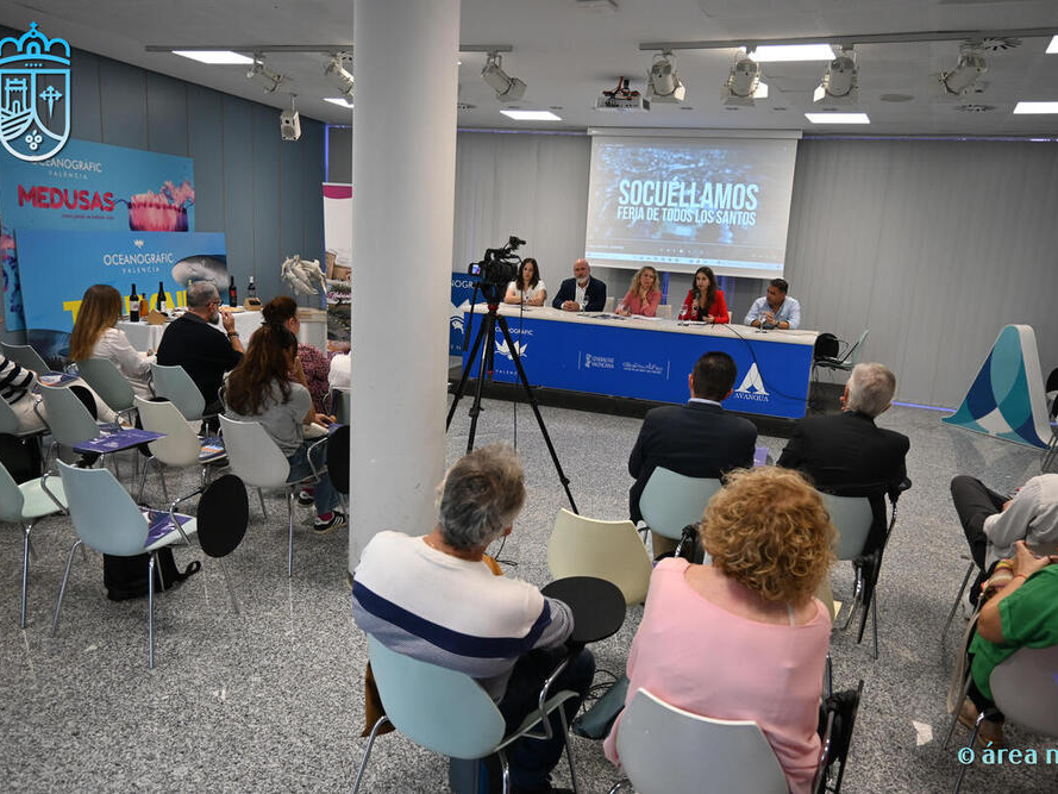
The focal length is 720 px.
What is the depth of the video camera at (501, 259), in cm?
397.5
